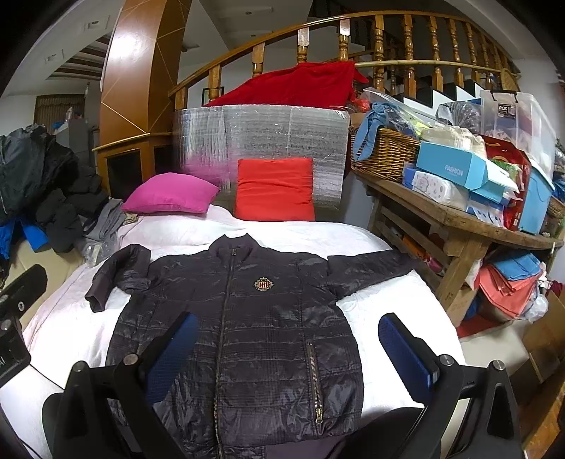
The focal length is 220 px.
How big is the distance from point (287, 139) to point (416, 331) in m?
1.099

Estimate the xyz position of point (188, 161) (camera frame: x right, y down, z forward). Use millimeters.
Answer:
(-584, -521, 1134)

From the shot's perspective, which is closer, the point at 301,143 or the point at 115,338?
the point at 115,338

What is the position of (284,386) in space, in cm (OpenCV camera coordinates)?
(-0.3, 23.1, 31.0)

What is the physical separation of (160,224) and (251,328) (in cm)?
64.9

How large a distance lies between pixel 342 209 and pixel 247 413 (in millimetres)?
1273

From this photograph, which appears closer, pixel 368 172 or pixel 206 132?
pixel 368 172

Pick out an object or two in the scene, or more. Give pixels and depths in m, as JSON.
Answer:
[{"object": "wicker basket", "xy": [385, 152], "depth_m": 0.772}]

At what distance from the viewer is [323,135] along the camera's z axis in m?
1.088

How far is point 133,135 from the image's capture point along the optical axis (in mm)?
830

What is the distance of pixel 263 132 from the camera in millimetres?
1087

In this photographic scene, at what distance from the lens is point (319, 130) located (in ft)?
3.537

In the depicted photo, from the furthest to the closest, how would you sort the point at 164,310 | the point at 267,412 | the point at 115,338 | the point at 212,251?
the point at 212,251
the point at 164,310
the point at 115,338
the point at 267,412

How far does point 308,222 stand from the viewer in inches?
40.39

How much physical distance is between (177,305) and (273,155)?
980mm

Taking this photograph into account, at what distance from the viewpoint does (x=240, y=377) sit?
316 millimetres

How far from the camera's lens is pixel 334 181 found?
1.223 meters

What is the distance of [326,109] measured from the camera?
1.008 m
